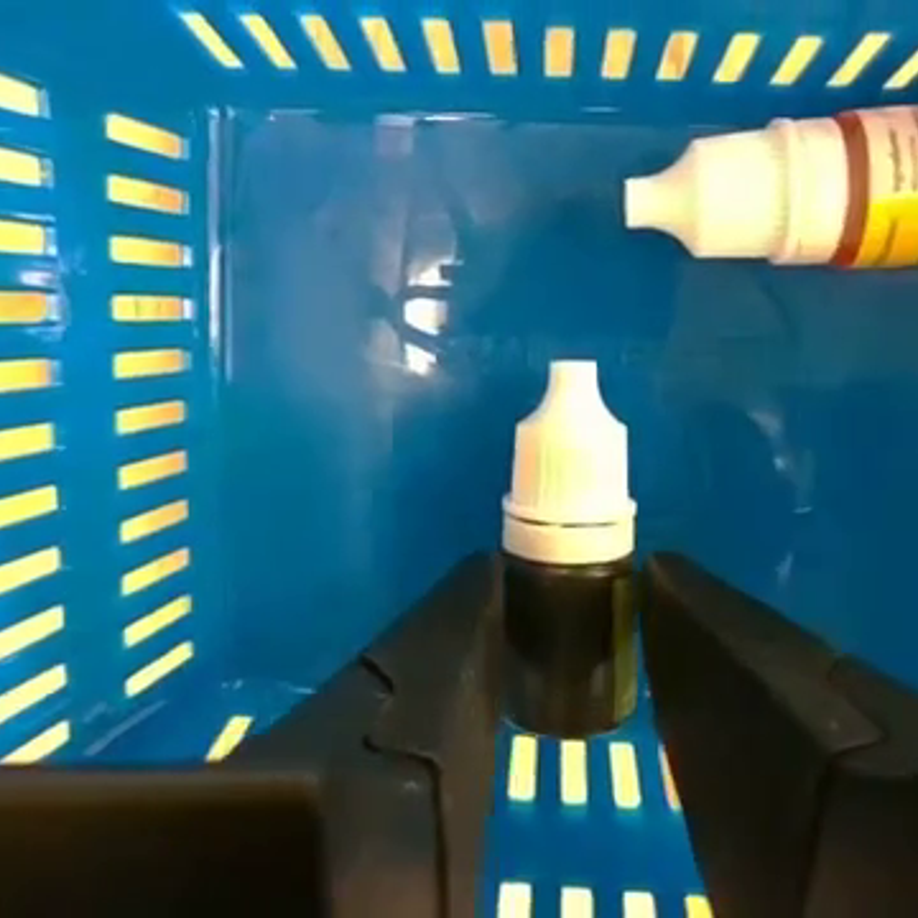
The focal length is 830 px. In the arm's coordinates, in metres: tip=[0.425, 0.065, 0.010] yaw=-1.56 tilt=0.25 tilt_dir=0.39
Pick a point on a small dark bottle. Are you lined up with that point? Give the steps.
Small dark bottle: at (569, 626)
Going straight down, the gripper lands at: (591, 598)
Error right in the image: about -0.003 m
Error up in the image: about -0.003 m
Image right, in the arm's axes = (cos(yaw), sin(yaw)) = (cos(-1.56), sin(-1.56)) = (0.011, -1.000)
Image up, in the arm's axes = (-sin(yaw), cos(yaw)) = (1.000, 0.011)
Move = error right * image right + error up * image up = -0.003 * (0.011, -1.000) + (-0.003) * (1.000, 0.011) = (-0.003, 0.003) m
New position = tip + move = (0.425, 0.065) + (-0.003, 0.003) = (0.422, 0.068) m
Length of the move = sqrt((-0.003)^2 + 0.003^2) = 0.004 m
Lined up (within 0.02 m)? 0.004 < 0.02, so yes
